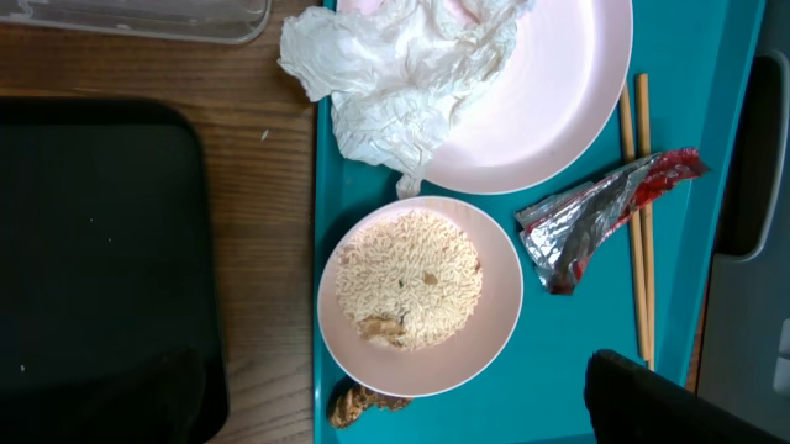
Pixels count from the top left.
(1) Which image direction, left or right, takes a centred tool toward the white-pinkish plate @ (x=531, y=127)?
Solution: Right
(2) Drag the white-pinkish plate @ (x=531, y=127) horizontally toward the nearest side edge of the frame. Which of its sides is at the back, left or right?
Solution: Left
